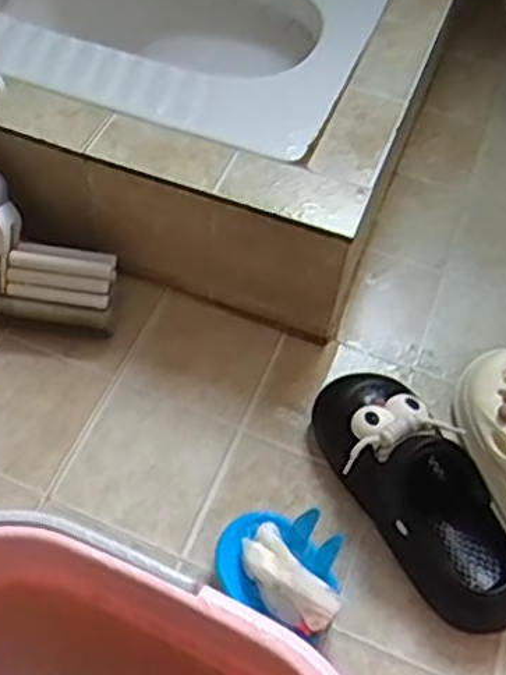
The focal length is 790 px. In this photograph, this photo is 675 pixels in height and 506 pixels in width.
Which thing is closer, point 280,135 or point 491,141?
point 280,135

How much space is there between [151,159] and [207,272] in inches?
6.15

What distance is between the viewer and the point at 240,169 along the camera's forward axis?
32.94 inches

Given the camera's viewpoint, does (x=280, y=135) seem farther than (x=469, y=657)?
Yes

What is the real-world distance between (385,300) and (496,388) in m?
0.186

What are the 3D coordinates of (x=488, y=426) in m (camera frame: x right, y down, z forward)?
(0.239, 0.088, 0.835)

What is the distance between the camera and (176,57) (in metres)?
1.182

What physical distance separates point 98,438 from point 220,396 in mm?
141

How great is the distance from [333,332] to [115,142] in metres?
0.333

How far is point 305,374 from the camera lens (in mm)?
903

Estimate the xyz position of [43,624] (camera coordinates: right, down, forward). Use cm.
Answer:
(-15.9, 21.5, 61.6)

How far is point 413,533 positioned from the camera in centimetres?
75.7

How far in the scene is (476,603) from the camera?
2.441 ft

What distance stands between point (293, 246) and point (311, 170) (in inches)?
3.56

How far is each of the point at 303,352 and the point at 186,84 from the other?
0.347 meters

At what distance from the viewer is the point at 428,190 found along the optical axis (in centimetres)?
109.7

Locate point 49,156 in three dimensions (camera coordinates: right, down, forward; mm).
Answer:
(-226, -201, 851)

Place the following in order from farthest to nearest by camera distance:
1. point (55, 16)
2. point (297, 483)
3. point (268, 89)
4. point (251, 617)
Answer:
1. point (55, 16)
2. point (268, 89)
3. point (297, 483)
4. point (251, 617)

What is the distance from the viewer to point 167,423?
86.7 centimetres

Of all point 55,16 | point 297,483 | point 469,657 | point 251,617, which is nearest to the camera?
point 251,617

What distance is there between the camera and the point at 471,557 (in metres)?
0.755

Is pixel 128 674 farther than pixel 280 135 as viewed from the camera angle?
No

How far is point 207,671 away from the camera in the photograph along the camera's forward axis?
0.610 meters
